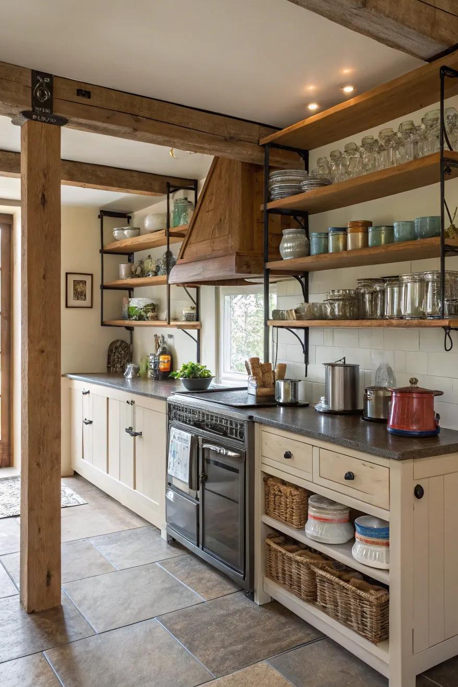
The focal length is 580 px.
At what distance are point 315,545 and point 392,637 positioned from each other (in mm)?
502

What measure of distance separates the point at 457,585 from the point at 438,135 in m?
1.89

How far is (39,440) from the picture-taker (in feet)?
9.49

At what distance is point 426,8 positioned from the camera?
209 centimetres

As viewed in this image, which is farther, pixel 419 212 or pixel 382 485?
pixel 419 212

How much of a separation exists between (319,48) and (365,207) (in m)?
0.92

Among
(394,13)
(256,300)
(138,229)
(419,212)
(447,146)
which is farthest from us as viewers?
(138,229)

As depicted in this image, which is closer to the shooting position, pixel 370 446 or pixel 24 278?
pixel 370 446

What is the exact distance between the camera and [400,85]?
2.52m

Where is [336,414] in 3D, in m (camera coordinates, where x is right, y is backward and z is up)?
(0.55, -2.99, -0.36)

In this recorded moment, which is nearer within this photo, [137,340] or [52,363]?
[52,363]

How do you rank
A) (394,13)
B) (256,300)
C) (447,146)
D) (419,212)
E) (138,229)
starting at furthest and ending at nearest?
(138,229) → (256,300) → (419,212) → (447,146) → (394,13)

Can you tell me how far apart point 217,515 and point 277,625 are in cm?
67

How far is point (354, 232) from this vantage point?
286 centimetres

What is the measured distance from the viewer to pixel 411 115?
2.88 m

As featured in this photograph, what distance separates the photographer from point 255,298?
438cm

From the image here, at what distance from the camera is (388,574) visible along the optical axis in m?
2.27

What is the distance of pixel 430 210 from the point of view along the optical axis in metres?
2.79

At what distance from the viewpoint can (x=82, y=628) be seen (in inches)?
109

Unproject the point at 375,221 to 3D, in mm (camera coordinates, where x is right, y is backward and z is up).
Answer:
(793, -3111, 663)

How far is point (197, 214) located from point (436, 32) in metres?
2.15

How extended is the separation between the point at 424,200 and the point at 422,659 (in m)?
2.00

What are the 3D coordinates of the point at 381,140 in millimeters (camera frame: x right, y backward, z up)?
(743, -2788, 992)
